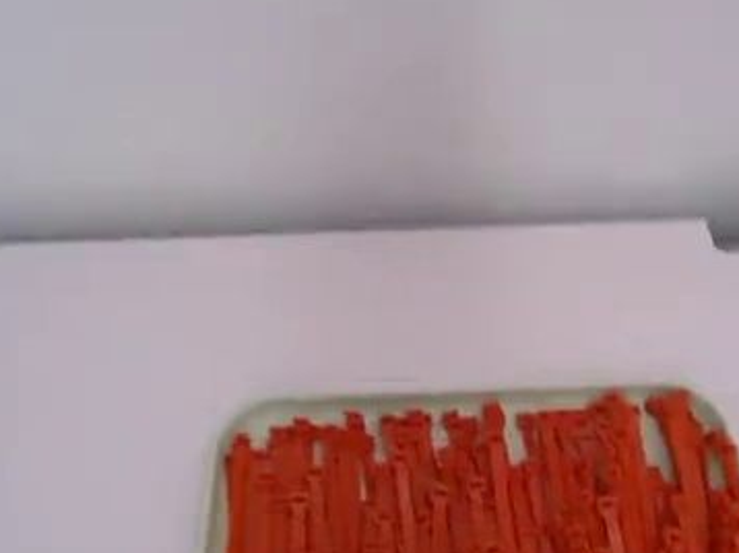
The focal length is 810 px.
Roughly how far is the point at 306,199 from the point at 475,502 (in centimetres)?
23.7

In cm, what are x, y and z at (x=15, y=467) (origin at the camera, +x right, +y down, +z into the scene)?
(-17.8, 9.7, 41.5)

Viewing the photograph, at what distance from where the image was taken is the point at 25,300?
19.26 inches

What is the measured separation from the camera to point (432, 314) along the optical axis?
470mm

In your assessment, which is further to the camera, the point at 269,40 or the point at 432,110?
the point at 432,110

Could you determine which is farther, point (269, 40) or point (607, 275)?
point (607, 275)

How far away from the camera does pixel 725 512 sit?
36.1 cm

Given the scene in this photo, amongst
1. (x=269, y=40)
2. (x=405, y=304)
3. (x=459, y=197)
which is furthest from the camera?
(x=459, y=197)

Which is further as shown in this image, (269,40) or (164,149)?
(164,149)

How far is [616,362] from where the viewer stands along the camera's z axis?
442mm

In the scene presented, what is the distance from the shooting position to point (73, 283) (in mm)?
497

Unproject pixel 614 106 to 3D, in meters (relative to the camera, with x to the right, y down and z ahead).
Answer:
(0.146, -0.101, 0.476)

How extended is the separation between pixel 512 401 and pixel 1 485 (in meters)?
0.26

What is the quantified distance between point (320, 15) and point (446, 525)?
269mm

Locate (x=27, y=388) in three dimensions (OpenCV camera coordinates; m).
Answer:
(-0.184, 0.061, 0.448)

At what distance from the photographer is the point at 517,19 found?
1.435 feet

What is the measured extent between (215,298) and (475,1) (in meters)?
0.22

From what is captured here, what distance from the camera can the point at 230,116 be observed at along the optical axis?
482 mm

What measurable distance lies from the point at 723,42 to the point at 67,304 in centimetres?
40.6

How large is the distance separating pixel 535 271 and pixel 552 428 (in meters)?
0.12

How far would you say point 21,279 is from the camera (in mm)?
501

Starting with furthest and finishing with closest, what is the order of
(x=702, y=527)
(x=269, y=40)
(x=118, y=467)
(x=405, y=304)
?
(x=405, y=304)
(x=269, y=40)
(x=118, y=467)
(x=702, y=527)

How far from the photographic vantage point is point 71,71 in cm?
45.9
